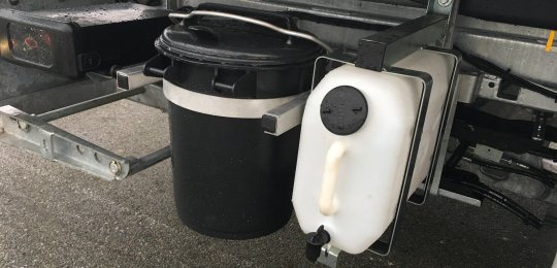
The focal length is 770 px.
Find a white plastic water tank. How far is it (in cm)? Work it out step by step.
Location: (366, 154)
Edge pixels: (308, 232), (424, 51)
Apparent size = √((424 - 308)² + (232 - 51)²) = 215 px
Actual size ≈ 37.6 cm
Depth = focal length · actual size / apparent size = 770 · 37.6 / 215 = 134.7 cm
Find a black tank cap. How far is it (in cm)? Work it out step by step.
Location: (343, 110)
Edge pixels: (334, 133), (353, 87)
Apparent size = √((353 - 334)² + (133 - 87)²) = 50 px
Actual size ≈ 8.5 cm
Depth = focal length · actual size / apparent size = 770 · 8.5 / 50 = 130.9 cm
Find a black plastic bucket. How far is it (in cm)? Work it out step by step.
Location: (230, 121)
Edge pixels: (232, 7), (232, 238)
Apparent size = 238 - 7 = 231 px
Actual size ≈ 48.9 cm
Depth = focal length · actual size / apparent size = 770 · 48.9 / 231 = 163.0 cm
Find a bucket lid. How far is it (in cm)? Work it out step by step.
Location: (233, 43)
Edge pixels: (159, 37), (322, 52)
Apparent size = √((322 - 159)² + (52 - 37)²) = 164 px
Actual size ≈ 32.7 cm
Depth = focal length · actual size / apparent size = 770 · 32.7 / 164 = 153.5 cm
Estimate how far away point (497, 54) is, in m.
1.671
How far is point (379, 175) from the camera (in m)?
1.315
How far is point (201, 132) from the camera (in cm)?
163.7
